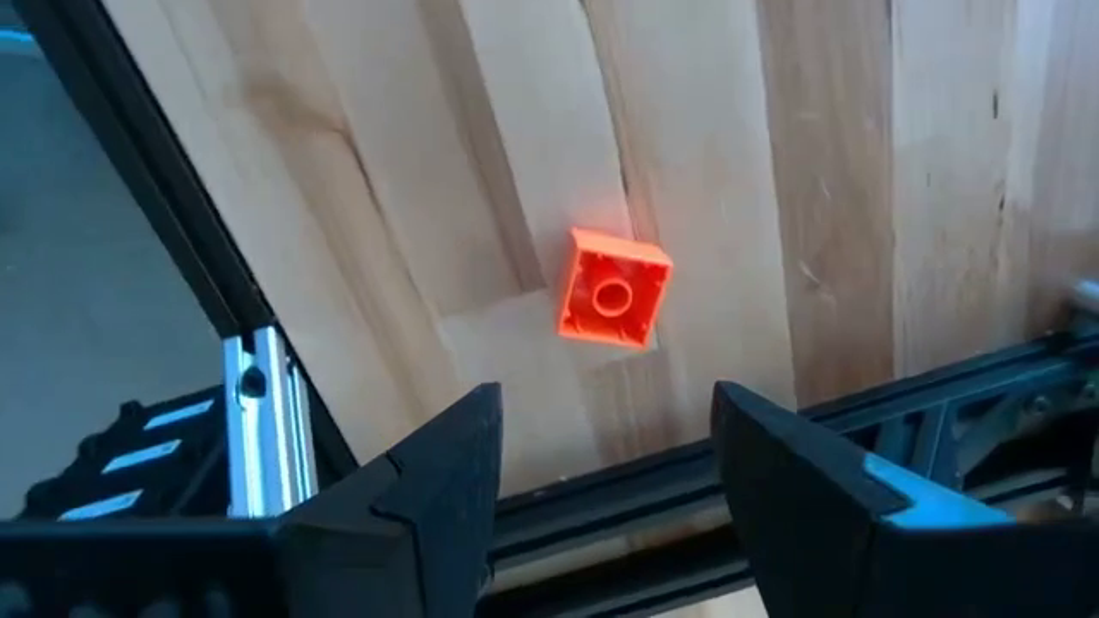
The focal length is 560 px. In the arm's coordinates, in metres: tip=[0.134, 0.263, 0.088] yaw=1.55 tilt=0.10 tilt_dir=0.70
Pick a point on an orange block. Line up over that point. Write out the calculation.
Orange block: pixel (620, 268)
Where the gripper would land: (575, 260)
Offset right in the picture ≈ 0.016 m
Offset up in the picture ≈ -0.003 m
Picture right, in the arm's axes = (cos(yaw), sin(yaw)) = (cos(1.55), sin(1.55)) = (0.021, 1.000)
Picture up, in the arm's axes = (-sin(yaw), cos(yaw)) = (-1.000, 0.021)
Move = offset right × picture right + offset up × picture up = 0.016 × (0.021, 1.000) + (-0.003) × (-1.000, 0.021) = (0.003, 0.016) m
Target = tip + move = (0.134, 0.263) + (0.003, 0.016) = (0.137, 0.279) m
Distance to move = √(0.003² + 0.016²) = 0.016 m
Lined up before the move (within 0.02 m)? 0.016 < 0.02, so yes
